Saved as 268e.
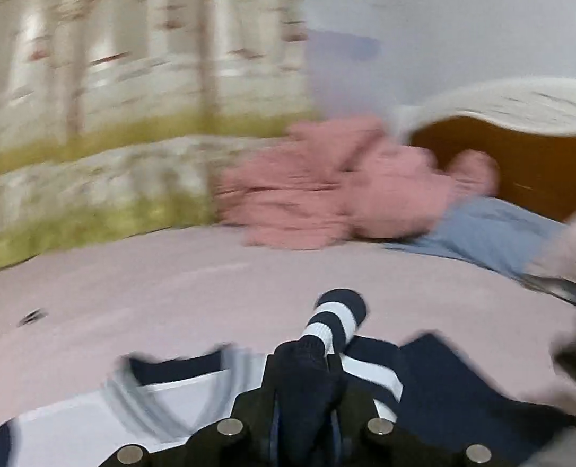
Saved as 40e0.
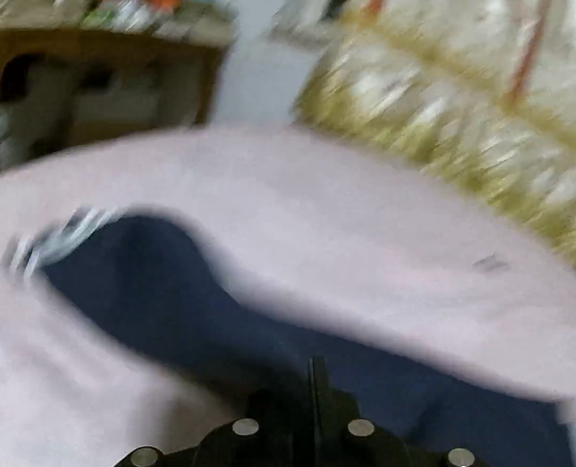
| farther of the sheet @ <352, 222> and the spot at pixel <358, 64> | The spot at pixel <358, 64>. |
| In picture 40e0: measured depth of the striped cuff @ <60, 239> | 0.225 meters. |
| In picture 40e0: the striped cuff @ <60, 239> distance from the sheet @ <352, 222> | 0.346 meters. |
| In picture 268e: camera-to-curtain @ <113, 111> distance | 0.957 meters. |
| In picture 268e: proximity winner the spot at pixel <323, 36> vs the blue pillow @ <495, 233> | The blue pillow @ <495, 233>. |
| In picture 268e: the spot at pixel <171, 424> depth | 0.276 meters. |
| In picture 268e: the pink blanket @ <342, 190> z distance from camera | 0.922 meters. |
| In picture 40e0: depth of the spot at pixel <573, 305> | 0.511 meters. |
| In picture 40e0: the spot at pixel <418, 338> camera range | 0.262 meters. |
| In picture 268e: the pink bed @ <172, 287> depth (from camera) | 0.638 meters. |
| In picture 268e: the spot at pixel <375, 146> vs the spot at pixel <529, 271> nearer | The spot at pixel <529, 271>. |
